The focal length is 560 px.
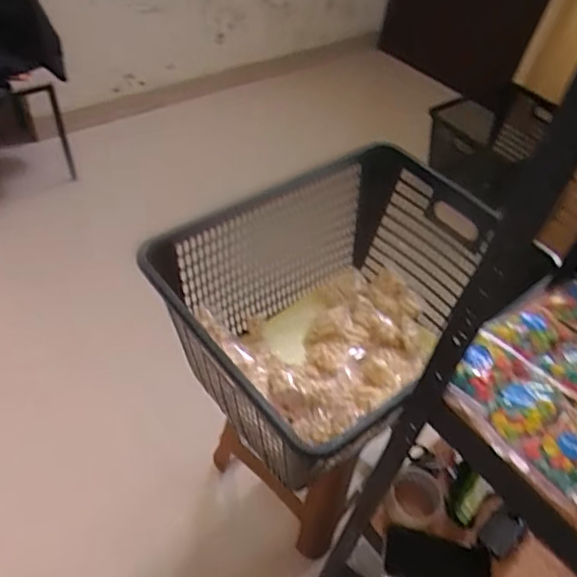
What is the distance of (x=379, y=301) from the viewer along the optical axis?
1.084 m

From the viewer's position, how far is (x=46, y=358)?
1975mm

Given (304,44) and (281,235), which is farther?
(304,44)

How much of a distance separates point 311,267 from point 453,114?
46.66 inches

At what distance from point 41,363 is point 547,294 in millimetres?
1767

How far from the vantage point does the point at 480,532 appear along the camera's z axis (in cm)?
84.9

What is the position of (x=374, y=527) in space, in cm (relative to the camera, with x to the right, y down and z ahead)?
(13.1, 36.5, 85.2)

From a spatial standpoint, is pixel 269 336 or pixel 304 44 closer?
pixel 269 336

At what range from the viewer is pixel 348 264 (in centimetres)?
114.7

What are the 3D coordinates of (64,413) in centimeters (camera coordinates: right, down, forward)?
(-81.0, 45.3, 201.9)

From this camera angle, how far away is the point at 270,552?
51.12 inches

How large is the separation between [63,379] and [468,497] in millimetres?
1579

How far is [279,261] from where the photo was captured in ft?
3.343

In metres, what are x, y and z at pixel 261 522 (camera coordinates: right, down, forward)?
(-0.065, 0.558, 1.332)

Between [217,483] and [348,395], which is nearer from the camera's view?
[348,395]

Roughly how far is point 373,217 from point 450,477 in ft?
1.599

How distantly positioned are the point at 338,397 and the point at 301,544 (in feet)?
1.669

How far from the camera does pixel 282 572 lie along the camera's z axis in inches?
50.00

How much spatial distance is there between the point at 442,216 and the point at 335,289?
25.1 cm

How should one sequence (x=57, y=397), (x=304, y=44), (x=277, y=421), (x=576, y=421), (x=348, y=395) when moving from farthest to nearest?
(x=304, y=44) → (x=57, y=397) → (x=348, y=395) → (x=277, y=421) → (x=576, y=421)

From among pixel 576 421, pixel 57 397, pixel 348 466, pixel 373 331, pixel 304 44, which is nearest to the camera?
pixel 576 421

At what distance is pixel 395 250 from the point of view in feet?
3.628

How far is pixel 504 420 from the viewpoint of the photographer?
0.583 metres
